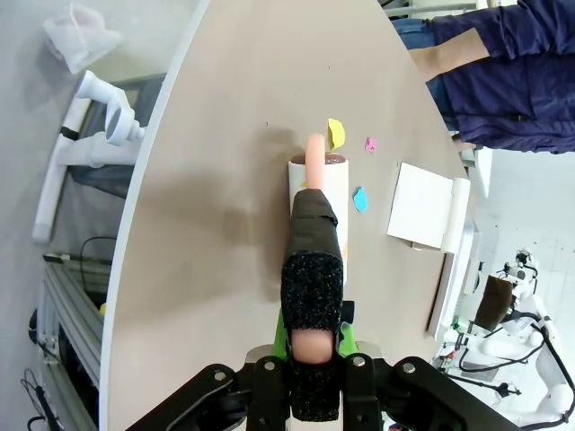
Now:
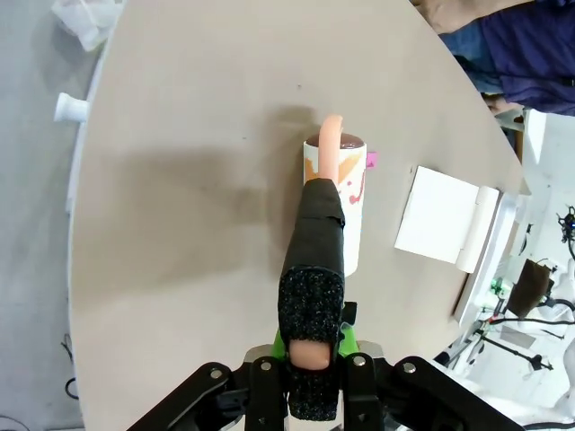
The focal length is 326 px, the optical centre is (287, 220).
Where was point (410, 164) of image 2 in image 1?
[395, 160]
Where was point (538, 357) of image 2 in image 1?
[504, 385]
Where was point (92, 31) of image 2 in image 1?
[80, 55]
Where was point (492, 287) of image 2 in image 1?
[451, 324]
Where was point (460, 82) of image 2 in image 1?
[426, 100]
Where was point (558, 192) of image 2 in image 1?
[505, 231]
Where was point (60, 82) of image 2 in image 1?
[39, 103]
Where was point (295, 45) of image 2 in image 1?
[324, 37]
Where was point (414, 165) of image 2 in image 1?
[399, 161]
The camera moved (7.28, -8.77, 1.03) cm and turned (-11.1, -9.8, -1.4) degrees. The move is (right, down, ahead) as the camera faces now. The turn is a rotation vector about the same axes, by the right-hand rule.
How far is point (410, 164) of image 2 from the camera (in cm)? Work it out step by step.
In image 1: (395, 160)
Lens distortion: too large to triangulate
Depth by eye ≈ 34.9 cm
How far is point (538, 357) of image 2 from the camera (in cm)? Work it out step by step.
In image 1: (504, 385)
Lens distortion: too large to triangulate
Depth by eye ≈ 189.7 cm
